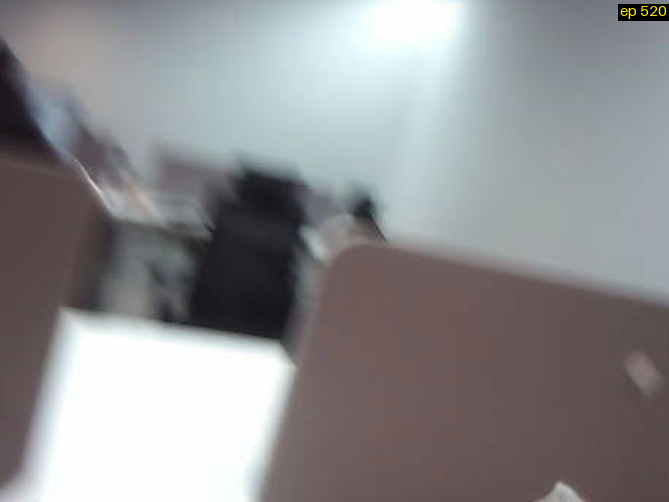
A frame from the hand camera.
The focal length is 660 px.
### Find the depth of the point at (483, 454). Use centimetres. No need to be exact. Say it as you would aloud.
seventy-one centimetres

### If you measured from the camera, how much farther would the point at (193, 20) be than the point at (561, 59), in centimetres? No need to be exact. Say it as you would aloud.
one hundred twenty-three centimetres

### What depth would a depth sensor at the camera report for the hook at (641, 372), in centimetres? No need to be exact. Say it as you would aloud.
seventy-five centimetres

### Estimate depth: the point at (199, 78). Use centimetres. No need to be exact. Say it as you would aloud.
four hundred three centimetres

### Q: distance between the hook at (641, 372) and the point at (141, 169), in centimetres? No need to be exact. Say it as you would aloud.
three hundred sixty-five centimetres

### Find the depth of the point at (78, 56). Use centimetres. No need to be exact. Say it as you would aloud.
three hundred eighty-nine centimetres

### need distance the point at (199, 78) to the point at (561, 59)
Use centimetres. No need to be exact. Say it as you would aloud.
two hundred fifteen centimetres

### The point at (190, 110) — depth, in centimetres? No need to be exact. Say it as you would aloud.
four hundred five centimetres

